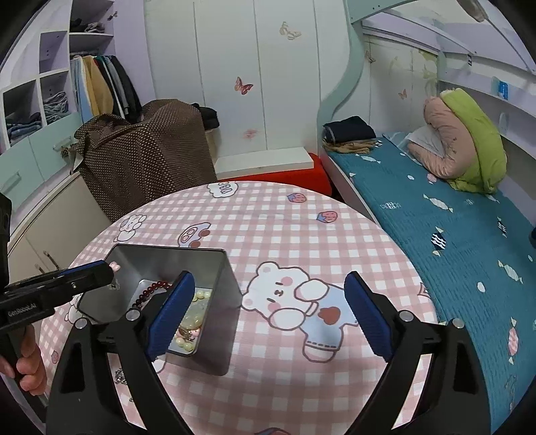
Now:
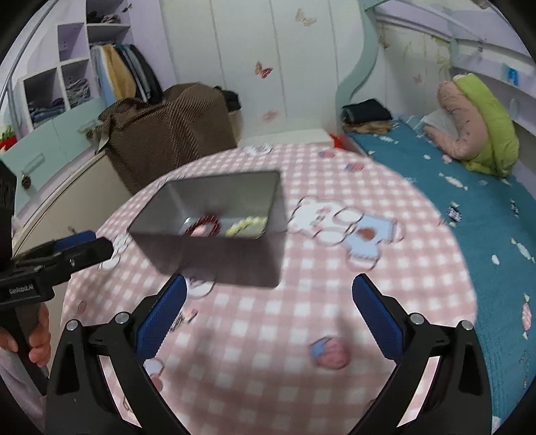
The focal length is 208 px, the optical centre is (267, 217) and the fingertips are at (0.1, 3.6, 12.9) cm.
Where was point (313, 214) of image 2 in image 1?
[271, 287]
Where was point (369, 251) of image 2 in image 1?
[329, 340]
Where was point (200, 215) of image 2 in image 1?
[153, 279]
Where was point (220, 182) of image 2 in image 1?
[169, 253]
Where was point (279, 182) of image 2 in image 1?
[226, 259]
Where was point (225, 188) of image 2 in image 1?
[174, 259]
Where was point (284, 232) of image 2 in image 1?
[238, 308]
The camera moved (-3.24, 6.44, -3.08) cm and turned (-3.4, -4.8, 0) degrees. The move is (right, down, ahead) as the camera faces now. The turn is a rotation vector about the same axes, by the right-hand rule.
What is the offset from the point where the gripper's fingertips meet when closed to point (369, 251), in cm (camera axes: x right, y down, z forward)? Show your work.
Match in image 1: (329, 340)
Lens distortion: too large to triangulate
Depth ~ 18.7 cm
Right of the camera ~ 10.1 cm
Down from the camera ~ 3.4 cm
Offset = (right, down, depth) - fingertips = (10.1, 3.4, 18.7) - (0.1, 3.6, 12.9) = (10.0, -0.2, 5.8) cm
Between the fingers? no
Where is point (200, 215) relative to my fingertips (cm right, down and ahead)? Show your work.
Match in image 1: (153, 279)
Lens distortion: too large to triangulate
Depth ~ 26.4 cm
Right of the camera ~ -9.0 cm
Down from the camera ~ -0.2 cm
Offset = (right, down, depth) - fingertips = (-9.0, -0.2, 26.4) - (0.1, 3.6, 12.9) = (-9.1, -3.8, 13.5) cm
Between the fingers? no
